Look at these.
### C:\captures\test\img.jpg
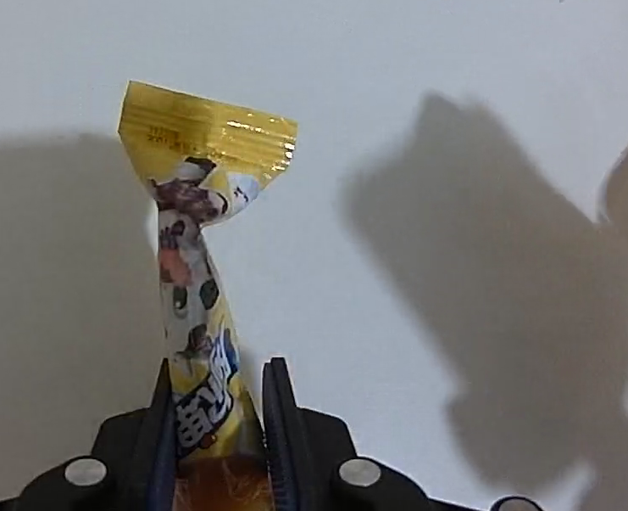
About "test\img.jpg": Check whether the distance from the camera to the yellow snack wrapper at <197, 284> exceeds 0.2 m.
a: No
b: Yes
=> a
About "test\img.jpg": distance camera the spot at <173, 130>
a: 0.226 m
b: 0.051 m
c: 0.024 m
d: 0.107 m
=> d
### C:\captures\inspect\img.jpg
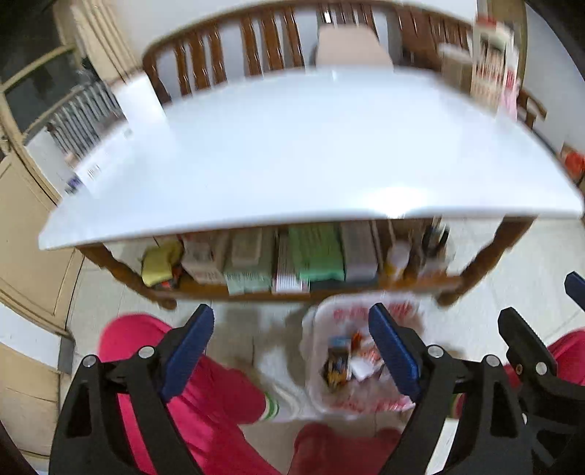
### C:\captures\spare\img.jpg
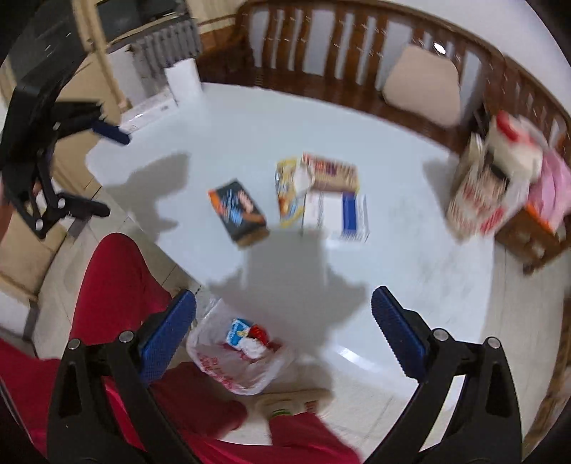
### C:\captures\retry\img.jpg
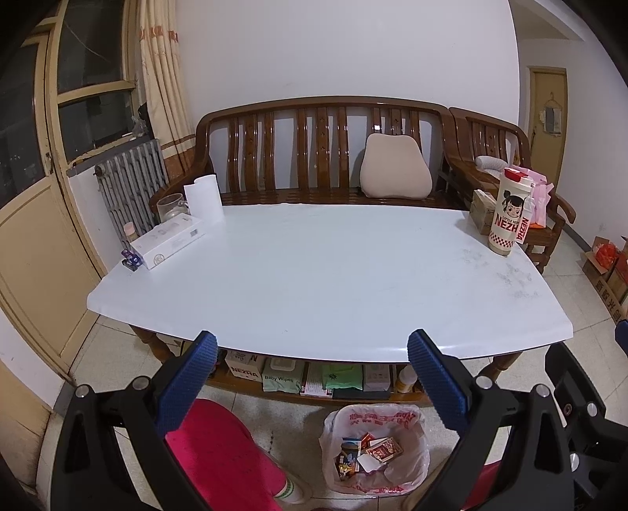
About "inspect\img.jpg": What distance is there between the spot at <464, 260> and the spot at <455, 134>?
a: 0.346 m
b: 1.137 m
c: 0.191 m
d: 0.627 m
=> d
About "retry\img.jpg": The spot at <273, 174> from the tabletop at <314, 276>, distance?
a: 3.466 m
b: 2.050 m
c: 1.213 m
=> c
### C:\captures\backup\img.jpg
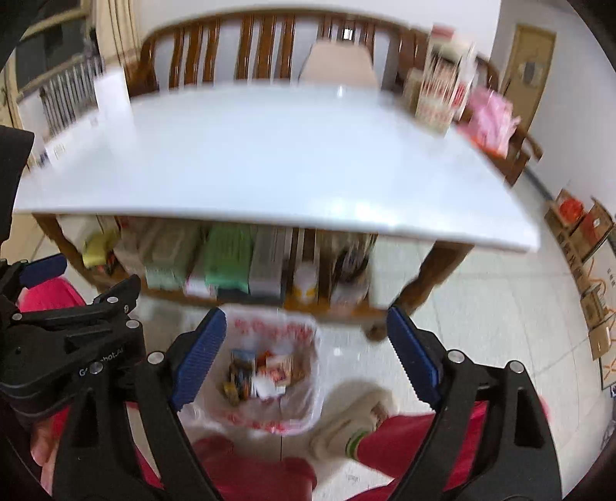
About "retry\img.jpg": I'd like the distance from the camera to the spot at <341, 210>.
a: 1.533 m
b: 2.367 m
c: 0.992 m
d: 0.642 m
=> d
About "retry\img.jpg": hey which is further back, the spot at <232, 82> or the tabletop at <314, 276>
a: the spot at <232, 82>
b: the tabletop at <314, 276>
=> a
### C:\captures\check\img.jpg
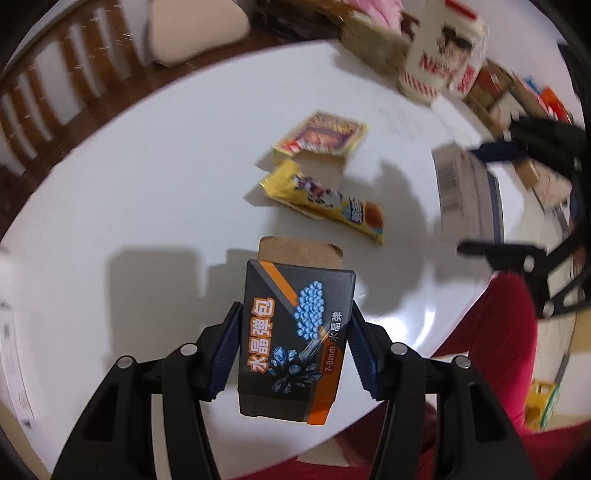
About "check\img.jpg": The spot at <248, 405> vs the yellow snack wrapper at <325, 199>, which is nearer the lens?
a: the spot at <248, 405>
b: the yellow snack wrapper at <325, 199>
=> a
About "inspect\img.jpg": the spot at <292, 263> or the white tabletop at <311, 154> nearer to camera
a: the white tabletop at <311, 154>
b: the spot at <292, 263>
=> a
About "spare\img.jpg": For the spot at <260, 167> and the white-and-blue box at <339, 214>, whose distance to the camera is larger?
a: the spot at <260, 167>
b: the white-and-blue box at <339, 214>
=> a
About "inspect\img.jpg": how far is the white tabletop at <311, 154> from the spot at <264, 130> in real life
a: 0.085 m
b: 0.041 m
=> a
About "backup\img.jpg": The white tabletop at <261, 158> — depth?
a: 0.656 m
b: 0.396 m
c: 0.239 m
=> c
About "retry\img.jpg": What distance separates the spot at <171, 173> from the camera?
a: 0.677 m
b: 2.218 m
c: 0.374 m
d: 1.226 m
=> d
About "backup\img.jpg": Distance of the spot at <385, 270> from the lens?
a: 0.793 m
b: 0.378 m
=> a
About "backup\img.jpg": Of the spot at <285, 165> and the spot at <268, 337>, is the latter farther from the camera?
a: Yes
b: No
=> a
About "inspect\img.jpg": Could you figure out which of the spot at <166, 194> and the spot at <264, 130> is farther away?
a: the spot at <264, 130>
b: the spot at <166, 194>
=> a
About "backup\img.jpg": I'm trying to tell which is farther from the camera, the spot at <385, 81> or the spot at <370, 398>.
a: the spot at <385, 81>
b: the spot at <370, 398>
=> a
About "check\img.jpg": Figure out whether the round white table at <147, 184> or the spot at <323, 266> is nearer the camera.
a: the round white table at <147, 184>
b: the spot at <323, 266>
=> b
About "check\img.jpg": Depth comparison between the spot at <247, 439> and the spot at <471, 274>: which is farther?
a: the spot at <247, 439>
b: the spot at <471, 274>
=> b
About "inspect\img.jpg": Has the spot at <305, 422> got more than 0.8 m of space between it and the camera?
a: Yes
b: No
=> b
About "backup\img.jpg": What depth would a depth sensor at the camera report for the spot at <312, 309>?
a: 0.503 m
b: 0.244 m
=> a
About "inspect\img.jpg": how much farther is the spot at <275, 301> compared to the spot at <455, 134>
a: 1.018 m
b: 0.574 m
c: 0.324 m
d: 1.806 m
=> c
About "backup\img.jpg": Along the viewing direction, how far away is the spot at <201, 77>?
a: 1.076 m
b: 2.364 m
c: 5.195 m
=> a
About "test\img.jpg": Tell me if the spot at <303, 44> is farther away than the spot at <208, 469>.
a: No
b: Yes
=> b
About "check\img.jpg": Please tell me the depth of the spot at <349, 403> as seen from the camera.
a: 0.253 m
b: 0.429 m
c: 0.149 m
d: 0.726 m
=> c
